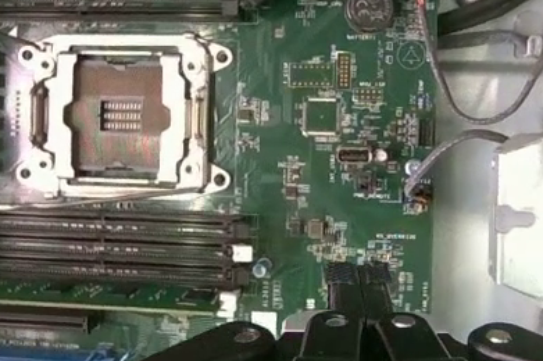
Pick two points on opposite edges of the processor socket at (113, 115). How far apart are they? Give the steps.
Actual span: about 8.2 cm
Edges: (36, 114), (208, 118)
Span in the image = sqrt((208 - 36)^2 + (118 - 114)^2) = 172 px
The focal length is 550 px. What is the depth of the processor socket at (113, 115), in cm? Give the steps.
Depth = focal length * actual span / span in the image = 550 * 8.2 / 172 = 26.2 cm
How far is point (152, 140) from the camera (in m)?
0.251
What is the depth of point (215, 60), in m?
0.251
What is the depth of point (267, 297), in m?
0.250
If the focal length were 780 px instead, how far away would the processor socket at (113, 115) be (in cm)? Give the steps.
Depth = focal length * actual span / span in the image = 780 * 8.2 / 172 = 37.2 cm
